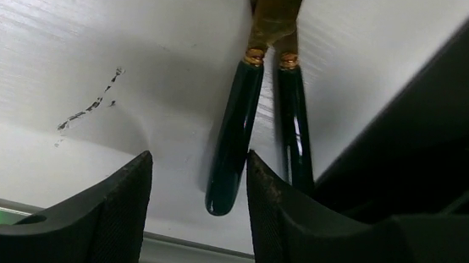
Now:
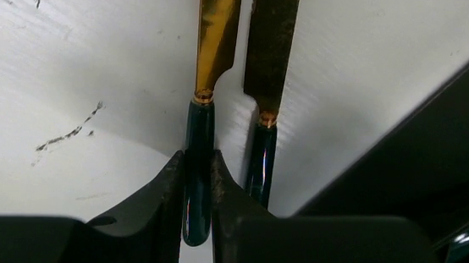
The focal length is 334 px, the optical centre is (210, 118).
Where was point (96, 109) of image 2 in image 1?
[116, 76]
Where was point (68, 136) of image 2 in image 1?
[89, 110]
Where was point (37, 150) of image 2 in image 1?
[59, 128]
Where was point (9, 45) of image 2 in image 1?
[14, 15]
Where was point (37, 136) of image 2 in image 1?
[56, 114]
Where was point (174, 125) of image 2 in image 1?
[199, 84]
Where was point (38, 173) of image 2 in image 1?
[62, 154]
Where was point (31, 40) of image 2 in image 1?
[36, 6]
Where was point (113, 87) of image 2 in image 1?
[130, 49]
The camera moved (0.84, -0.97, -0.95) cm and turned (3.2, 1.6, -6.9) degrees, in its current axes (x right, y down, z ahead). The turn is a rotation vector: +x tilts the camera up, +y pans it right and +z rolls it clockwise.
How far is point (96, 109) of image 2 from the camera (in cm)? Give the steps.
In image 1: (116, 76)
Lens distortion: small
With the camera's turn undone = (116, 76) rotated by (-3.2, -1.6, 6.9) degrees = (111, 83)
Parallax in y = 83 − 109 = -26 px
Pixels from centre = 83 − 118 = -35 px
Depth = (focal length × move down − pixels from centre × move ahead) / parallax = (334 × (-0.97) − (-35) × (-0.95)) / (-26) = (-323.98 − 33.25) / (-26) = -357.23 / (-26) = 13.7 cm
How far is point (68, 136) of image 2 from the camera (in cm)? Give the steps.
In image 1: (89, 110)
Lens distortion: small
With the camera's turn undone = (89, 110) rotated by (-3.2, -1.6, 6.9) degrees = (79, 113)
Parallax in y = 113 − 136 = -23 px
Pixels from centre = 113 − 118 = -5 px
Depth = (focal length × move down − pixels from centre × move ahead) / parallax = (334 × (-0.97) − (-5) × (-0.95)) / (-23) = (-323.98 − 4.75) / (-23) = -328.73 / (-23) = 14.3 cm
